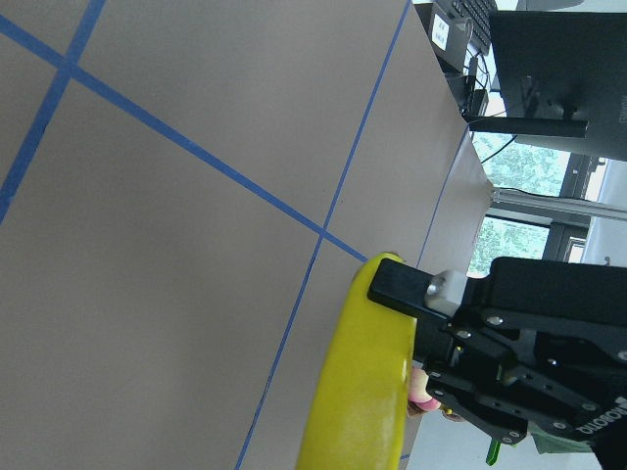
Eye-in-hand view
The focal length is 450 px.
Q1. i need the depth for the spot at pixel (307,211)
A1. About 60.8 centimeters.

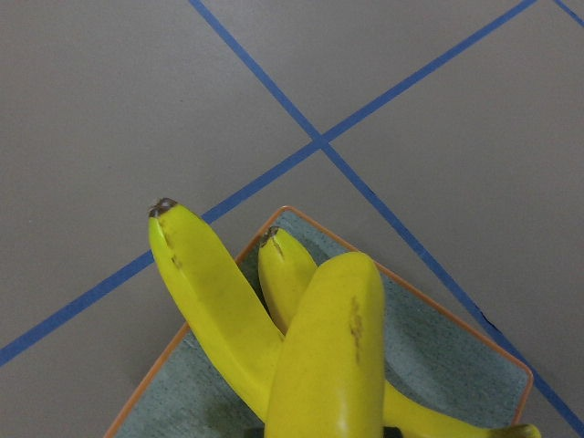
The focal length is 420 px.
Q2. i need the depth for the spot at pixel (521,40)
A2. About 49.9 centimeters.

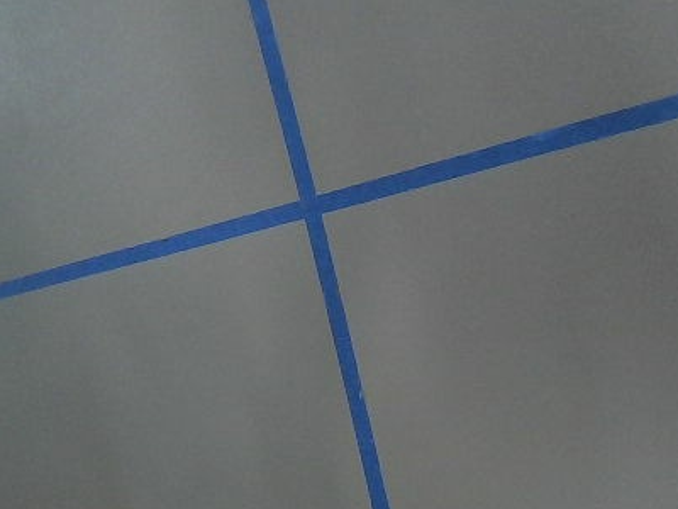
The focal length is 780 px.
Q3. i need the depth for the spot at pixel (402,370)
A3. About 40.2 centimeters.

